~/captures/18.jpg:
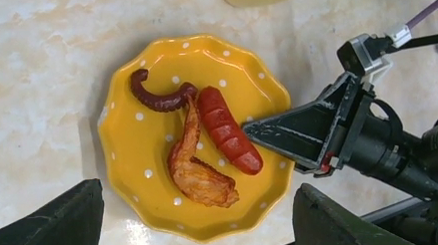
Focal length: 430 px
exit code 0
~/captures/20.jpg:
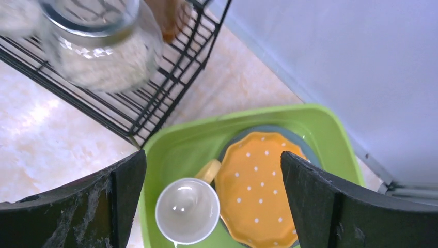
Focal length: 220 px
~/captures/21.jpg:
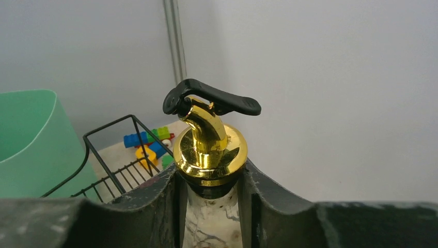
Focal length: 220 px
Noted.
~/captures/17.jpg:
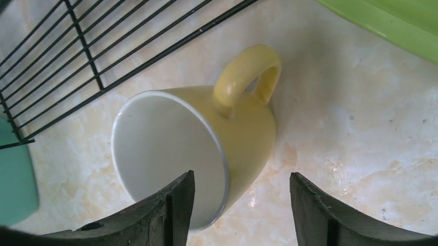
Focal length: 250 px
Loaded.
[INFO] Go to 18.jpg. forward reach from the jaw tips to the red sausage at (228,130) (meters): 0.181
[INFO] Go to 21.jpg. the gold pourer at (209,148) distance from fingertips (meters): 0.039
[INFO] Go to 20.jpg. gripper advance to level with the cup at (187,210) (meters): 0.023
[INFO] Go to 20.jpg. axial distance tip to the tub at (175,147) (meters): 0.138
